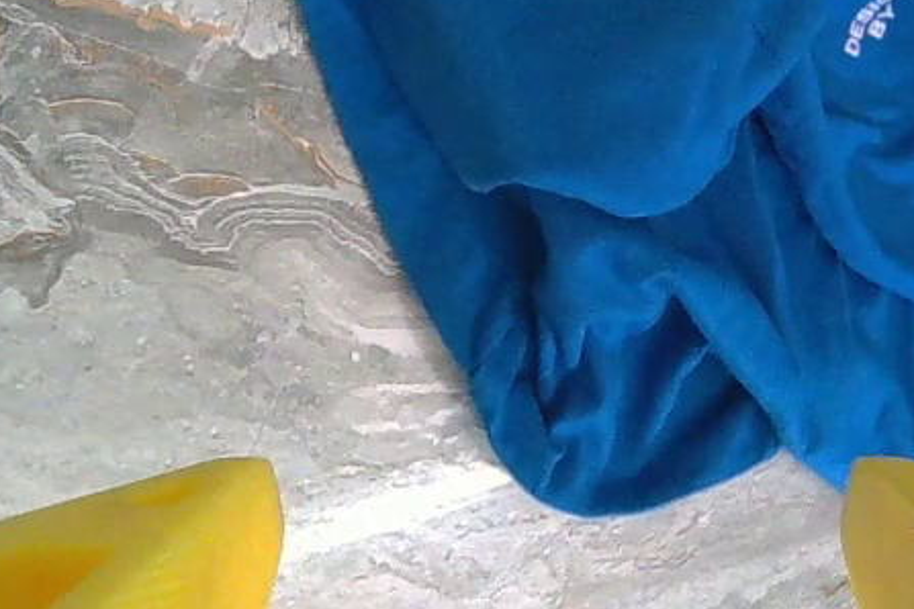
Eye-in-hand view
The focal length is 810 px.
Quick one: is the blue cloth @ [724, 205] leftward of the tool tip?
No

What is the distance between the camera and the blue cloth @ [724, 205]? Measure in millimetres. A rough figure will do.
255 millimetres

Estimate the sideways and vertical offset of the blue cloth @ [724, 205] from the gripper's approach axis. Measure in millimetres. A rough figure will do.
Right by 52 millimetres, then down by 39 millimetres

